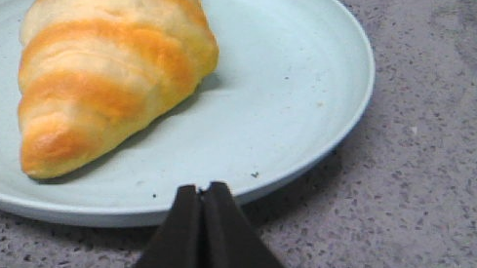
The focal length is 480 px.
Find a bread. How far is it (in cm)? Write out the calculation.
Pixel: (118, 39)
Endpoints: (21, 98), (202, 8)
Size in the image = sqrt((202 - 21)^2 + (98 - 8)^2) = 202 px
Physical size: about 8.6 cm
Distance from the camera = focal length * physical size / size in the image = 480 * 8.6 / 202 = 20.4 cm
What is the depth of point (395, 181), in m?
0.189
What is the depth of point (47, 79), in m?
0.179
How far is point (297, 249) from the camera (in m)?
0.162
